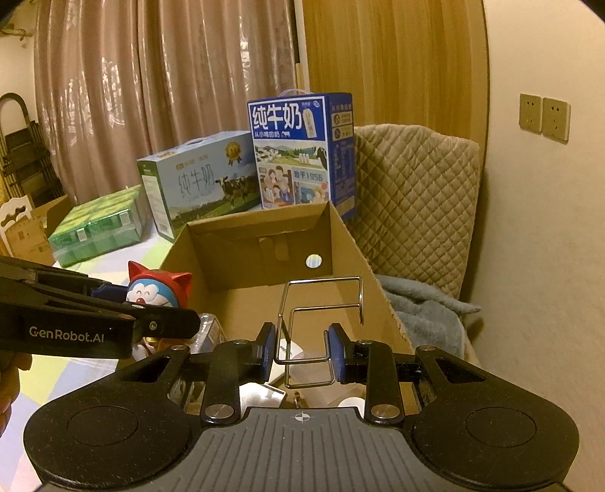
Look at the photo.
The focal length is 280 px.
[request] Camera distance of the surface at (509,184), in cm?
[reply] Roughly 58cm.
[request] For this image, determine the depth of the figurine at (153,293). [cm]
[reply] Roughly 16cm.
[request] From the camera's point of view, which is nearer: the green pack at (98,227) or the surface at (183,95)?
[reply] The green pack at (98,227).
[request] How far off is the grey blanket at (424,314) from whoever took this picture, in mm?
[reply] Roughly 675mm.
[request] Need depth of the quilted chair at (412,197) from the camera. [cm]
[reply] Roughly 67cm.
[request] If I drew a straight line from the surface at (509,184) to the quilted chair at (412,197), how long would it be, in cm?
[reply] Roughly 28cm.
